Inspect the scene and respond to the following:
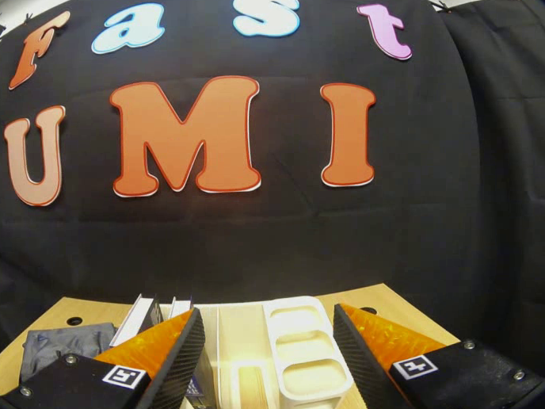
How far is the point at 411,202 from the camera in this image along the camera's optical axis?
0.69 metres

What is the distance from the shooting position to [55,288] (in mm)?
586

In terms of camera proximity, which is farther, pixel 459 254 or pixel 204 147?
pixel 459 254

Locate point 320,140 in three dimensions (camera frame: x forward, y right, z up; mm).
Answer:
(591, 118, 175)

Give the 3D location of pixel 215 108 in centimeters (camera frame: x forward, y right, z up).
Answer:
(51.8, -12.5, 24.2)

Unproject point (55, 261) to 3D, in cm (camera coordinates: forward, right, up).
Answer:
(55.7, -68.2, -20.6)

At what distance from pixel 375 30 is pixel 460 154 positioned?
0.54m

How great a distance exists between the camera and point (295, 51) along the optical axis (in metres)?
0.52

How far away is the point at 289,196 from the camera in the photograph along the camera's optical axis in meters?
0.62

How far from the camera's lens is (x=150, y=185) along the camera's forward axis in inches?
21.30

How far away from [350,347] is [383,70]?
0.74 meters

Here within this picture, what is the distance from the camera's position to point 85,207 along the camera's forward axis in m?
0.53

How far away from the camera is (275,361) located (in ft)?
0.94

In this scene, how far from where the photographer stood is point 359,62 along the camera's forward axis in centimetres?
55.2

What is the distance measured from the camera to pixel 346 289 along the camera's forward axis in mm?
741

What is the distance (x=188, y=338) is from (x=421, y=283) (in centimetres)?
95.5

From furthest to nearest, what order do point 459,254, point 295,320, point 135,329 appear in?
point 459,254 → point 295,320 → point 135,329

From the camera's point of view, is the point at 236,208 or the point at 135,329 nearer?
the point at 135,329

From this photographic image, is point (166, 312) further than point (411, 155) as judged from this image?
No

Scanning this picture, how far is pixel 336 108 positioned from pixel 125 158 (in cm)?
52.7

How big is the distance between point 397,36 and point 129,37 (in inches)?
30.60

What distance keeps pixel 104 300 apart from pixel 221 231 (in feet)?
1.63

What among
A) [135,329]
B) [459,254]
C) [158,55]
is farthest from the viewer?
[459,254]
